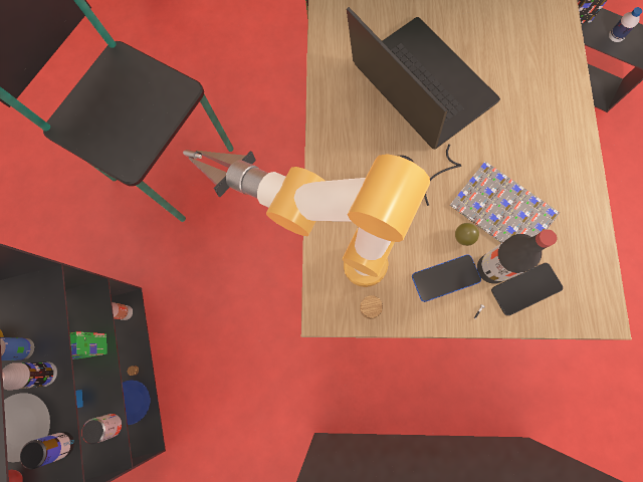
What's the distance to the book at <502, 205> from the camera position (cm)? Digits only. 109.6
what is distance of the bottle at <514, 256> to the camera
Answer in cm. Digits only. 86.5
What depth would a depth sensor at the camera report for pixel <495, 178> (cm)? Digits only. 111.4
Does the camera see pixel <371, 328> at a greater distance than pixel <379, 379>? Nope
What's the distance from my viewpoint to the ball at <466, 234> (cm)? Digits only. 103.7
